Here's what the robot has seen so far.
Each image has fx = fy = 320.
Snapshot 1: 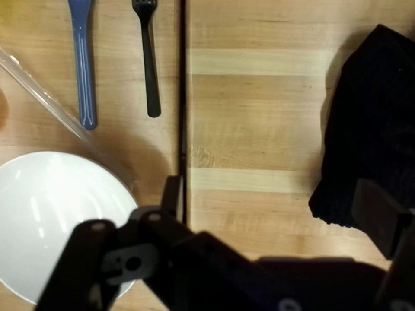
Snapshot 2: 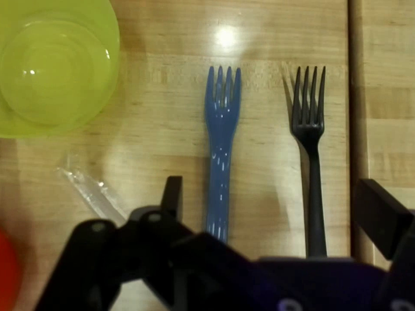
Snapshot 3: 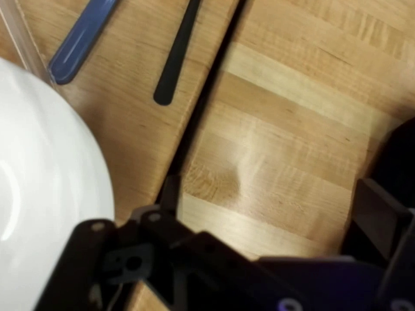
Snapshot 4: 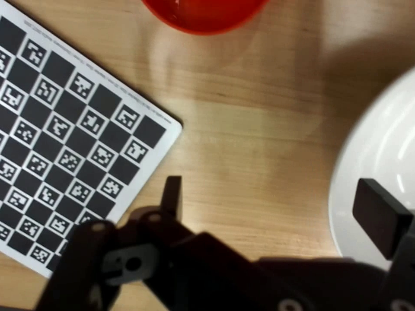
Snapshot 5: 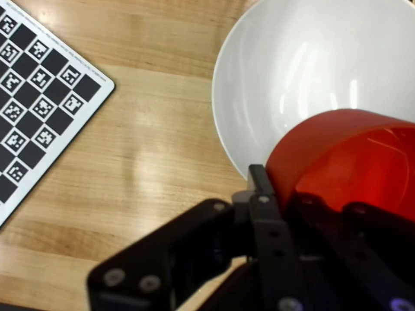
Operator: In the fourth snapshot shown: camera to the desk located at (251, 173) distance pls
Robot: 0.257 meters
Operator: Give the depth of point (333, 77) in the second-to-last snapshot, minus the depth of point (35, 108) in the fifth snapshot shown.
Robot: -0.073 meters
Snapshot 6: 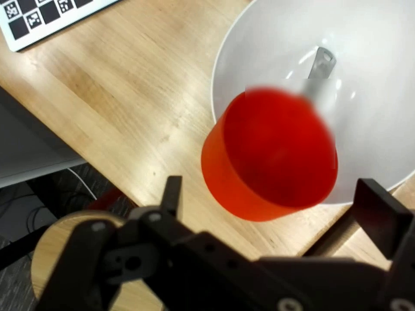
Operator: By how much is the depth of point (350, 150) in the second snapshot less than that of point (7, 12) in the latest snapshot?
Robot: 0.096 meters
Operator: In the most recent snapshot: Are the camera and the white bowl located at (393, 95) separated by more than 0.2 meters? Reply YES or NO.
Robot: YES
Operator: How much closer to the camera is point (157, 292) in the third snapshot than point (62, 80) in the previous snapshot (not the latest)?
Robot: 0.191 meters
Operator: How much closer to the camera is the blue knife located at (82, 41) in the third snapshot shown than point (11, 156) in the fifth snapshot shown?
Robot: 0.066 meters
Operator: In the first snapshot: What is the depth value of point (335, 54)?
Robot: 0.325 meters
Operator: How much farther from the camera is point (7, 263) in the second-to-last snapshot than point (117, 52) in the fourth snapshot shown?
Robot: 0.067 meters
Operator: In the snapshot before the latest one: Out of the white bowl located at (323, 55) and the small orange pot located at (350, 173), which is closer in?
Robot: The small orange pot
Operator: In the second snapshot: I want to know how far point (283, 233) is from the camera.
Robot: 0.232 meters
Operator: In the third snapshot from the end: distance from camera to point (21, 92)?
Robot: 0.241 meters
